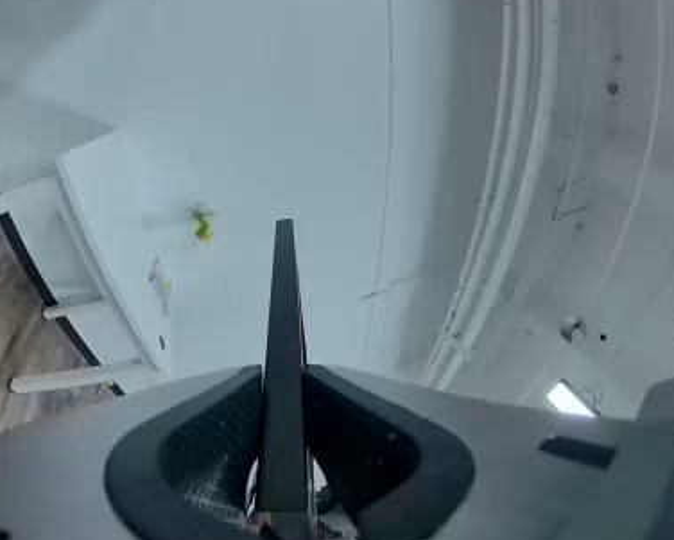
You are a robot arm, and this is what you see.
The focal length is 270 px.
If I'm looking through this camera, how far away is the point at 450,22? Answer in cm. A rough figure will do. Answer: Around 123 cm.
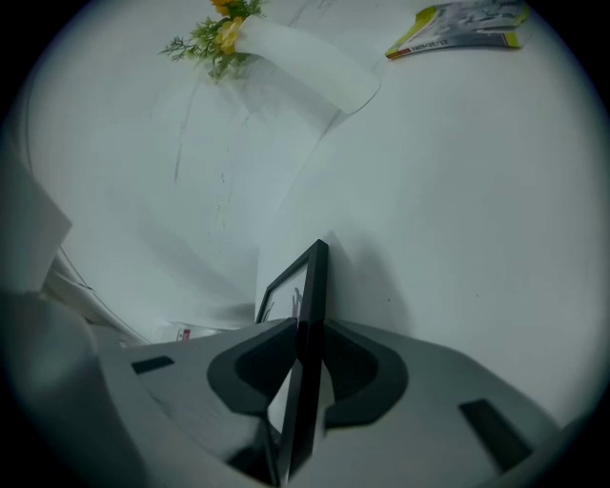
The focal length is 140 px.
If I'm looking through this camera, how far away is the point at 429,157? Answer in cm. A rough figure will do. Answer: Around 9 cm.
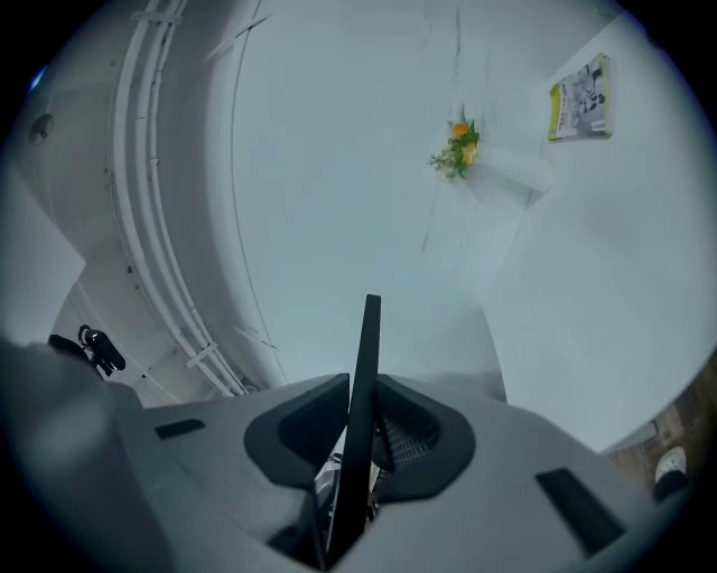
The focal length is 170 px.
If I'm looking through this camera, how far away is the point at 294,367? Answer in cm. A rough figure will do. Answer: Around 156 cm.
